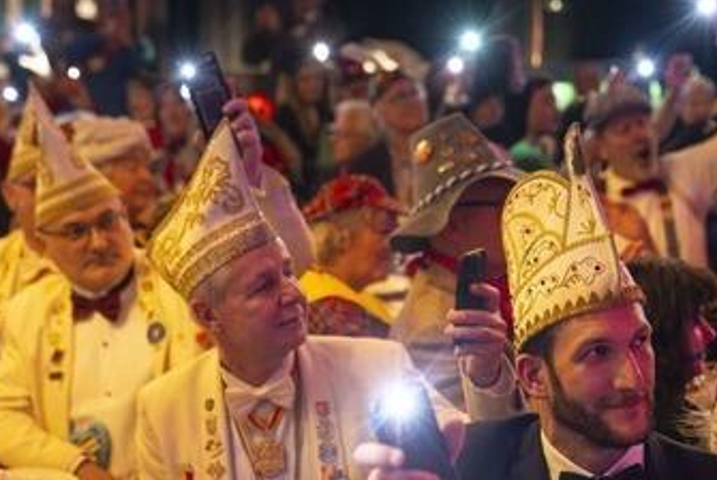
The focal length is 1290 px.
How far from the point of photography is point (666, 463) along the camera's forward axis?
239 cm

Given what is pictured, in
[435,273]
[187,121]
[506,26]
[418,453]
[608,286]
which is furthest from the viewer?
[506,26]

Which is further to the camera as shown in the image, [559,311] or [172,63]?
[172,63]

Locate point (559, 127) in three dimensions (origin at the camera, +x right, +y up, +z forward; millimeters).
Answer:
(1349, 754, 8581)

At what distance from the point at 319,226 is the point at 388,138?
3359mm

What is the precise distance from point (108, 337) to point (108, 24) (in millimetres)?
7940

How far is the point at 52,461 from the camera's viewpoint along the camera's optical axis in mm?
3887

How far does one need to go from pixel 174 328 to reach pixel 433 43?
45.2 ft

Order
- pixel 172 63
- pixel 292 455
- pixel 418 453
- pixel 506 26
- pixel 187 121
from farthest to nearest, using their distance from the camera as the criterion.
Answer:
pixel 506 26, pixel 172 63, pixel 187 121, pixel 292 455, pixel 418 453

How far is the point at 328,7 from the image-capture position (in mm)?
16130

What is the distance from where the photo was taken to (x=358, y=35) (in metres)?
17.4

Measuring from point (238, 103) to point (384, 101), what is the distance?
16.0ft

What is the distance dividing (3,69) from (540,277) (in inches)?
593

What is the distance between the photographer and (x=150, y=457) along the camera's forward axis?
3.30m

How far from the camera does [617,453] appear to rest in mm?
2389

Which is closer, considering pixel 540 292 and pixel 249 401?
pixel 540 292

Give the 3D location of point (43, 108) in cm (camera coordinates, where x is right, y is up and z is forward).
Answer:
(-107, 45, 451)

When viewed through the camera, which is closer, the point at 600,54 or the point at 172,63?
the point at 172,63

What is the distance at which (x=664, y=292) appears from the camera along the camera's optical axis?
3174 millimetres

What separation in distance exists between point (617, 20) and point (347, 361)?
607 inches

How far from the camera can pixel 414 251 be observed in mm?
4058

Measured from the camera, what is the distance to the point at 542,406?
2.45m

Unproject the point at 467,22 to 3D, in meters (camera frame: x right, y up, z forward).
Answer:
(1.49, 2.96, 17.60)
